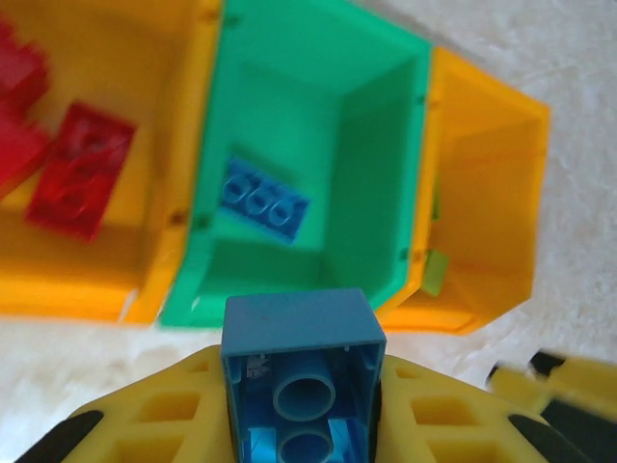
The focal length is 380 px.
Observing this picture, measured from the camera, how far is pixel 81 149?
186mm

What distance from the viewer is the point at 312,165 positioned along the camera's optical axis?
270 mm

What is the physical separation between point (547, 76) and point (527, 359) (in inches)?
11.85

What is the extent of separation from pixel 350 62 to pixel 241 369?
0.680 ft

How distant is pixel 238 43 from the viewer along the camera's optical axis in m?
0.164

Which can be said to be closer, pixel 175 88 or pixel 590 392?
pixel 175 88

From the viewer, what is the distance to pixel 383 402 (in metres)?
0.073

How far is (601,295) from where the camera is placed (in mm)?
465

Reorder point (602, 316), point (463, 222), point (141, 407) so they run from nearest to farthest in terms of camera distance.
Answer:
point (141, 407), point (463, 222), point (602, 316)

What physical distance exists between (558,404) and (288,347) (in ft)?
0.511

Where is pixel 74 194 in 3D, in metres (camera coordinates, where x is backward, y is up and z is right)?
(-0.186, 0.020, -0.112)

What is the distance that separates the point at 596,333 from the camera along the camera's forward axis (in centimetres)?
46.3

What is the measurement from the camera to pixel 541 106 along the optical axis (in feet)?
0.875

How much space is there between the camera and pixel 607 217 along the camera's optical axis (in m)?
0.467

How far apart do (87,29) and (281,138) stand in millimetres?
125

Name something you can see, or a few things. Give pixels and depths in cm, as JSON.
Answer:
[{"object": "blue brick", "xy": [301, 333], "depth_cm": 7.6}, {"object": "green bin", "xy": [290, 96], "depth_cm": 26.0}]

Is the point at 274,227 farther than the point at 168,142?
Yes

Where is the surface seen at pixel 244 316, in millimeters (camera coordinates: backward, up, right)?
(-82, -18, -12)
